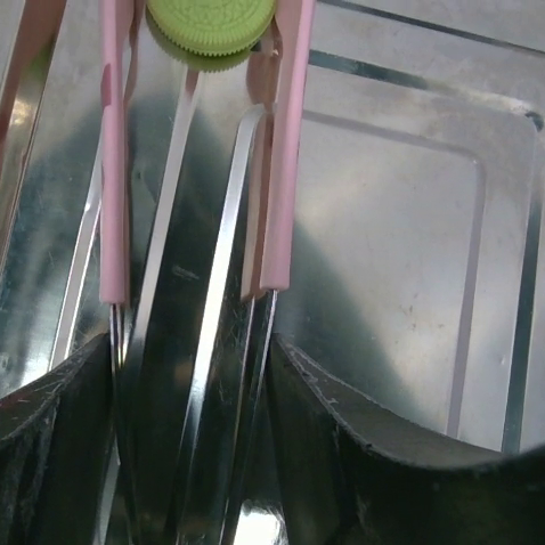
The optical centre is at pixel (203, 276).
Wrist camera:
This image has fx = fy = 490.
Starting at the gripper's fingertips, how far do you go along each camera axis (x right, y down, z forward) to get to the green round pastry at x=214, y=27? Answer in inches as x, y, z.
(0.3, -3.9, 0.2)
